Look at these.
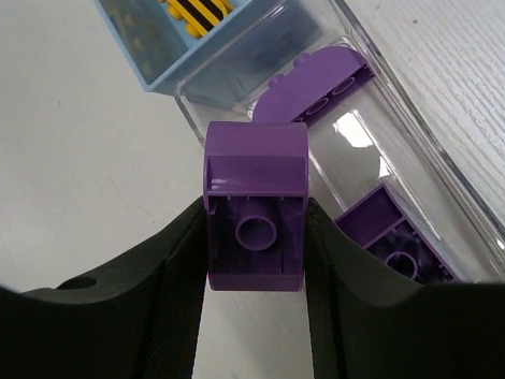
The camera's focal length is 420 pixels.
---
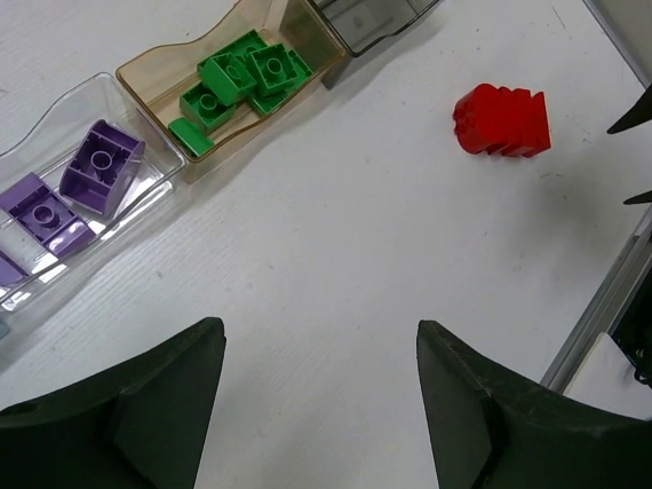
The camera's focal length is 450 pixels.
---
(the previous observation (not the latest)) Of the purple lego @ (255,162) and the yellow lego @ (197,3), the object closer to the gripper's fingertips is the purple lego.
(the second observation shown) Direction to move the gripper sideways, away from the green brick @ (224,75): right.
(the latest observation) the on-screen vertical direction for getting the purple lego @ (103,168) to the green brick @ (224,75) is up
